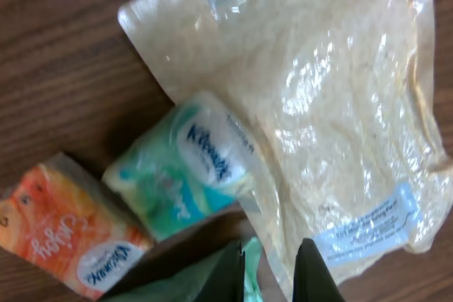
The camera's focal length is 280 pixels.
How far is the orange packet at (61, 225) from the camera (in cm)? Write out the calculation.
Real size ≈ 7.3 cm
Opposite edges: (15, 188), (122, 275)
Size in pixels = √((122 - 15)² + (275 - 188)²) = 138 px
Distance from the camera = focal length × real size / size in pixels = 280 × 7.3 / 138 = 14.8 cm
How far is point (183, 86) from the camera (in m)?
0.166
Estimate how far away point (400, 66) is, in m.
0.163
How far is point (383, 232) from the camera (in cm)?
18.2
